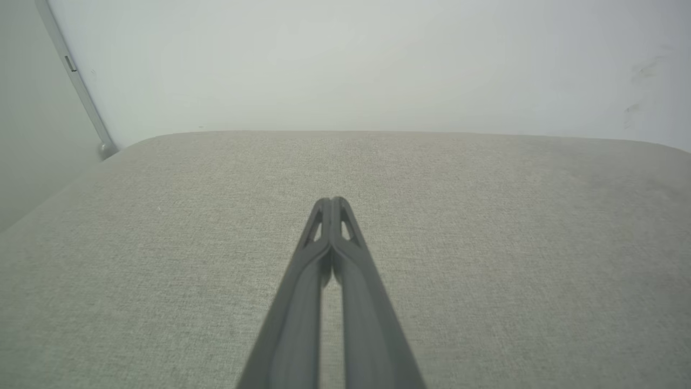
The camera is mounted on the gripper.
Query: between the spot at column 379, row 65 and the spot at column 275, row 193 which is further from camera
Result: The spot at column 379, row 65.
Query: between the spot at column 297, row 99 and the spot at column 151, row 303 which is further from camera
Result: The spot at column 297, row 99.
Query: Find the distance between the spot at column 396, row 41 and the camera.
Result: Approximately 59.3 centimeters.
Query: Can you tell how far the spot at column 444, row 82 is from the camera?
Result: Approximately 63.9 centimeters.
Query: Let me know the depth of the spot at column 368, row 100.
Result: Approximately 66.7 centimeters.
